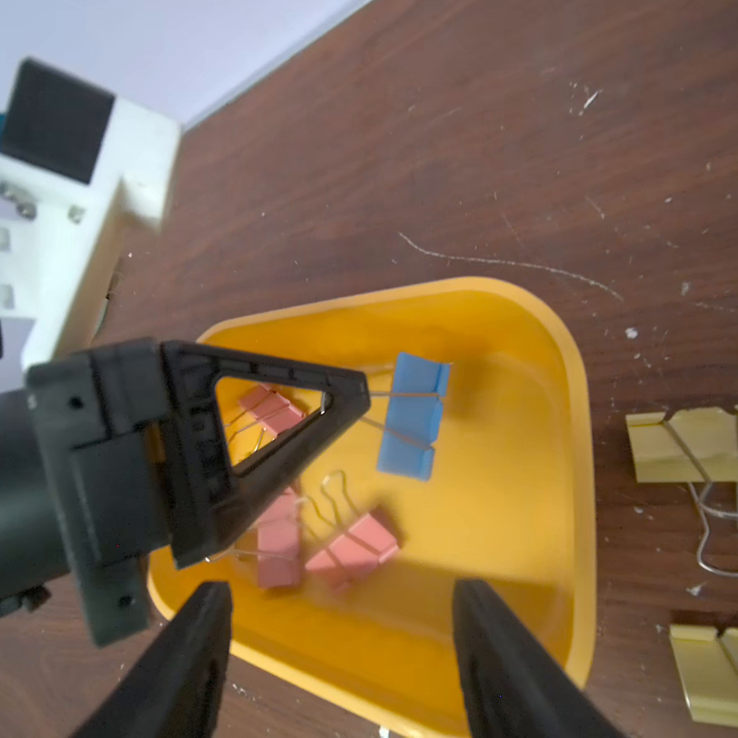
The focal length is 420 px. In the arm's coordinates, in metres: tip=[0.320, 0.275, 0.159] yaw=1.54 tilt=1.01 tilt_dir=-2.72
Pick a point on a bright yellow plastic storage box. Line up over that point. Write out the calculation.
Bright yellow plastic storage box: pixel (497, 521)
Where the gripper would land: (492, 583)
Offset right in the image ≈ 0.008 m
Offset up in the image ≈ 0.026 m
Image right, in the arm's axes = (cos(yaw), sin(yaw)) = (cos(1.54), sin(1.54)) = (0.031, 1.000)
Image up, in the arm's axes = (-sin(yaw), cos(yaw)) = (-1.000, 0.031)
Move = offset right * image right + offset up * image up = 0.008 * (0.031, 1.000) + 0.026 * (-1.000, 0.031) = (-0.026, 0.009) m
Target = tip + move = (0.320, 0.275) + (-0.026, 0.009) = (0.294, 0.284) m
Distance to move = sqrt((-0.026)^2 + 0.009^2) = 0.028 m
Lined up to begin with (within 0.02 m)? 0.028 >= 0.02, so no
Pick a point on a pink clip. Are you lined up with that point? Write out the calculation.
Pink clip: pixel (364, 544)
Where the gripper would land: (492, 583)
Offset right in the image ≈ -0.062 m
Offset up in the image ≈ 0.017 m
Image right, in the arm's axes = (cos(yaw), sin(yaw)) = (cos(1.54), sin(1.54)) = (0.031, 1.000)
Image up, in the arm's axes = (-sin(yaw), cos(yaw)) = (-1.000, 0.031)
Move = offset right * image right + offset up * image up = -0.062 * (0.031, 1.000) + 0.017 * (-1.000, 0.031) = (-0.019, -0.061) m
Target = tip + move = (0.320, 0.275) + (-0.019, -0.061) = (0.301, 0.214) m
Distance to move = sqrt((-0.019)^2 + (-0.061)^2) = 0.064 m
Lined up (within 0.02 m)? 0.064 >= 0.02, so no
